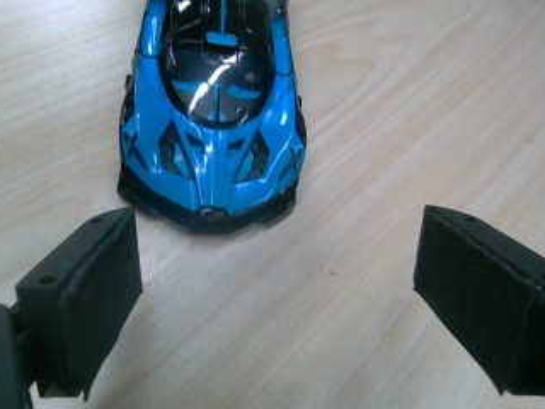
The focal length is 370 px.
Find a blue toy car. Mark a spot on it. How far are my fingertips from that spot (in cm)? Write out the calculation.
Where the fingertips would meet: pixel (273, 229), depth ≈ 11.4 cm
Blue toy car: pixel (213, 132), depth ≈ 13.2 cm
Forward = object depth - fingertip depth = 13.2 - 11.4 = 1.8 cm
Right of the fingertips ≈ -2.0 cm
Down from the fingertips ≈ -3.3 cm
Straight-line distance = √(forward² + right² + down²) = √(1.8² + (-2.0)² + (-3.3)²) = 4.3 cm
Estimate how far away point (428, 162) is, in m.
0.177
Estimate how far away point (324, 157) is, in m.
0.165
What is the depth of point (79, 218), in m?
0.131
